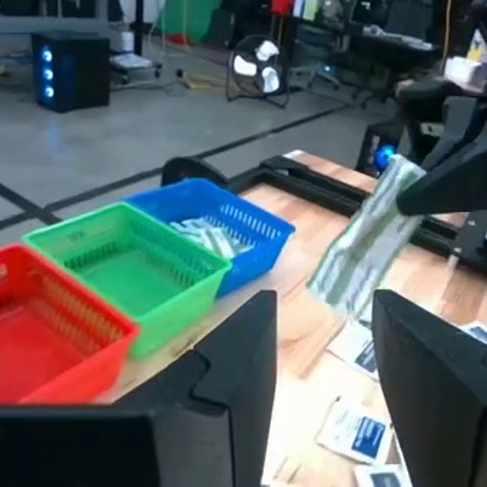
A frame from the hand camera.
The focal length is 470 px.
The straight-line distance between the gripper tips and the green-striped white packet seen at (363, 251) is 14 centimetres.
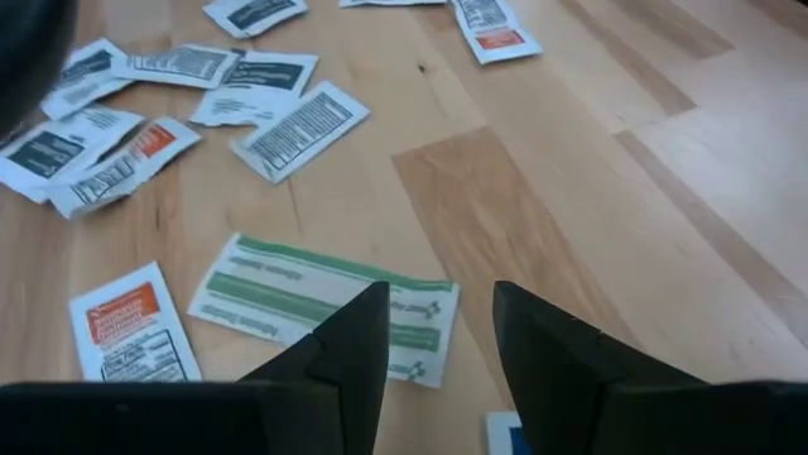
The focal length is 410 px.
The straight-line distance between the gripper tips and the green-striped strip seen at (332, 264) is 5 centimetres.
